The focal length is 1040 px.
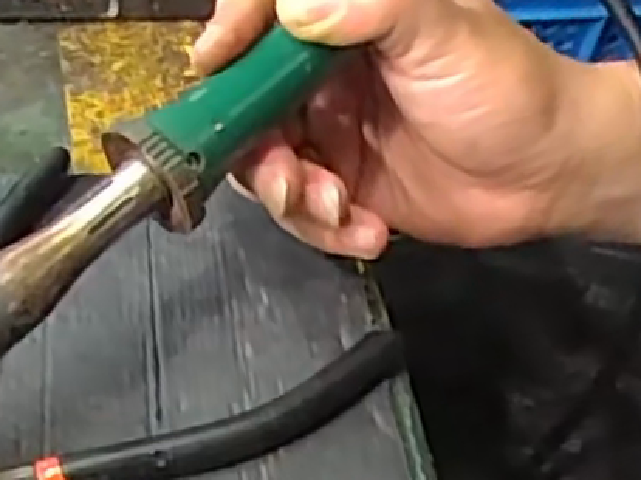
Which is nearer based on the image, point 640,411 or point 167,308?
point 167,308

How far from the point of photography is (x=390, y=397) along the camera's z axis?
29.9 cm

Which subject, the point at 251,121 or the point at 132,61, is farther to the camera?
the point at 132,61

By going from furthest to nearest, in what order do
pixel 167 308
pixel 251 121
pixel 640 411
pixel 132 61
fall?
pixel 640 411, pixel 132 61, pixel 167 308, pixel 251 121

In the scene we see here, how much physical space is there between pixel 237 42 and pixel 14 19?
169 millimetres

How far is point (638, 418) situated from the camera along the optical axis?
1.499 ft

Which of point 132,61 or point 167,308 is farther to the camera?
point 132,61

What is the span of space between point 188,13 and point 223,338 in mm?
161

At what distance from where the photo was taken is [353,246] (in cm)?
29.5

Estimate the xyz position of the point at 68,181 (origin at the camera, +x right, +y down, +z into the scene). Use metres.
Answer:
(-0.085, -0.019, 0.341)

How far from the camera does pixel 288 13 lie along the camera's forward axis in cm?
27.2

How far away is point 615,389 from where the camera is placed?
458 mm

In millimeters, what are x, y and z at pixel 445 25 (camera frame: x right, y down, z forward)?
(33, -57, 280)

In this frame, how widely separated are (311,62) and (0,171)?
0.128m

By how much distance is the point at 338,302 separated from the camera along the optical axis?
0.317 m

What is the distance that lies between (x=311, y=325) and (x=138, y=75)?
0.447ft

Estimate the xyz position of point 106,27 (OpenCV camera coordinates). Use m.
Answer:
(-0.085, -0.085, 0.404)

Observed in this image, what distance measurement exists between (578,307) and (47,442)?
277 mm

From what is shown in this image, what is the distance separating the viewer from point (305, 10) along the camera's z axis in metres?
0.271

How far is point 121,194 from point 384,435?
9.9cm

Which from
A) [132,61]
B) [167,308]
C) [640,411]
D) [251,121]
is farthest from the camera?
[640,411]

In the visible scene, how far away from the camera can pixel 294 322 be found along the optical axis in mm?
311

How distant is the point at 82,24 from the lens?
0.406 m
